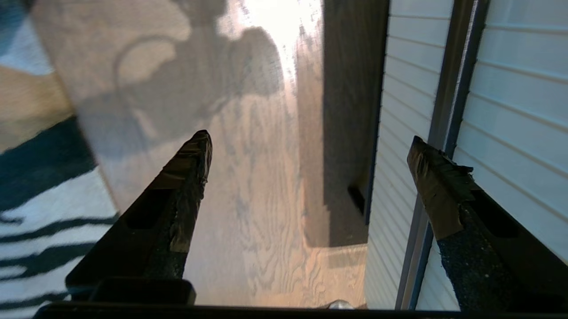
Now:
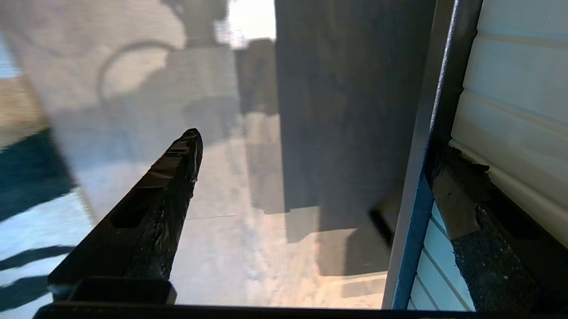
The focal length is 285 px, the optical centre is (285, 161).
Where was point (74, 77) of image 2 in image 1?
[96, 72]
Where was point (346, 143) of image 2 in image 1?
[324, 126]
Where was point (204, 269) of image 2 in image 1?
[206, 240]
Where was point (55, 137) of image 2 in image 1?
[80, 123]
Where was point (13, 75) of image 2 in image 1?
[48, 72]
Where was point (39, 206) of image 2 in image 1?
[66, 182]
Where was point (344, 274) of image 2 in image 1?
[329, 246]
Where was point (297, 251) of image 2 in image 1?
[286, 224]
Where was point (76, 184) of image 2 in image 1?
[97, 163]
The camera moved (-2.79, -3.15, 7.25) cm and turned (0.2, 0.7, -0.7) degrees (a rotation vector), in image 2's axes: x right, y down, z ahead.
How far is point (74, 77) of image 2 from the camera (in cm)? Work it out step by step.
Same point in image 1: (96, 72)
Lens distortion: small
Without the rotation = (96, 72) rotated by (-0.2, -0.7, 0.7) degrees = (92, 70)
Shift in x = 92 − 74 = 18 px
Pixels from centre = 92 − 285 = -193 px
Depth = (focal length × move right − pixels from centre × move ahead) / shift = (285 × (-2.79) − (-193) × 7.25) / 18 = (-795.15 − (-1399.25)) / 18 = 604.1 / 18 = 33.6 cm
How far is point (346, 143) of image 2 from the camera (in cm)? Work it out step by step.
Same point in image 1: (324, 126)
Lens distortion: small
Without the rotation = (324, 126) rotated by (-0.2, -0.7, 0.7) degrees = (321, 128)
Shift in x = 321 − 346 = -25 px
Pixels from centre = 321 − 285 = 36 px
Depth = (focal length × move right − pixels from centre × move ahead) / shift = (285 × (-2.79) − 36 × 7.25) / (-25) = (-795.15 − 261) / (-25) = -1056.15 / (-25) = 42.2 cm
